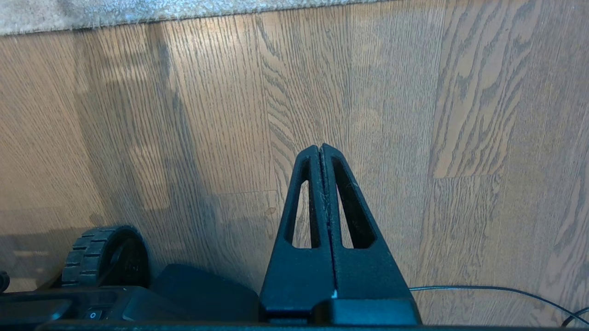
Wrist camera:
Which is at less depth: the spot at pixel <231, 101> or the spot at pixel <161, 195>? Answer in a sentence.
The spot at pixel <231, 101> sits closer.
Tell me the distance from the viewpoint to the spot at pixel <551, 273>. Use millimetres. Tell me briefly.
About 570 mm.
How distant is the spot at pixel <170, 126> from the spot at pixel <332, 41>, in millimetres? Tell me briefly.
Around 273 mm.
If I'm looking through this camera, how far away is the spot at pixel <332, 41>, in millimetres? Answer in a sentence.
It's 403 mm away.
Checking: how far is the spot at pixel <170, 126> from my camera right now, in millimetres? Tell me briefly.
Around 459 mm.
please estimate depth for the spot at pixel <564, 169>
Use millimetres. Tell me briefly.
Depth: 483 mm.
Let me check the distance from the spot at pixel <231, 101> to the spot at pixel <161, 195>. Use millimetres. Tell me briefly.
Close to 210 mm.
